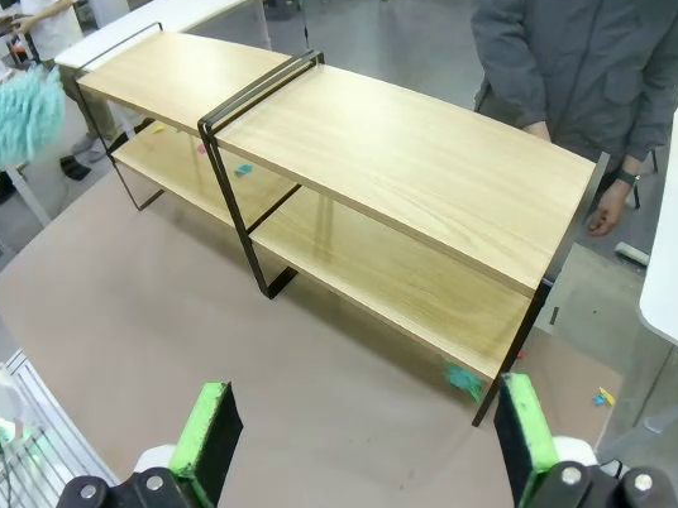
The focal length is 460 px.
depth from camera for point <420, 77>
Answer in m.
2.683
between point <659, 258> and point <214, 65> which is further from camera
point <659, 258>
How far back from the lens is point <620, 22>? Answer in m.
0.557
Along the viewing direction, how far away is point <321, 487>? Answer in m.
0.573
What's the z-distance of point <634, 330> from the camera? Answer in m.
1.459
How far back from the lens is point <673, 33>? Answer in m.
0.548
